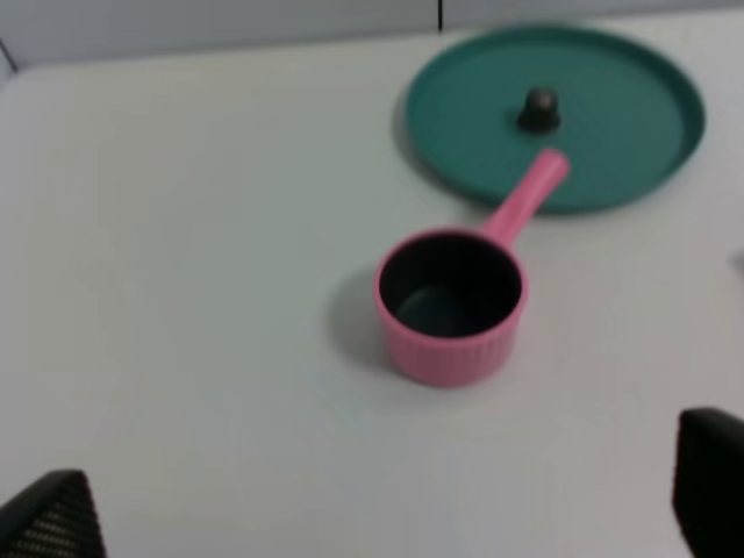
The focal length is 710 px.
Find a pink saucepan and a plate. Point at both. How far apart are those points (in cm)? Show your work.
Pink saucepan: at (451, 305), depth ≈ 46.5 cm
Plate: at (628, 116), depth ≈ 58.2 cm
Gap across the image ≈ 21.6 cm
Depth gap = 58.2 − 46.5 = 11.7 cm
Total distance = √(gap across the image² + depth gap²) = √(21.6² + 11.7²) = 24.6 cm
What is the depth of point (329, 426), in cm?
41.7
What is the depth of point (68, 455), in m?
0.415
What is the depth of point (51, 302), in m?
0.498
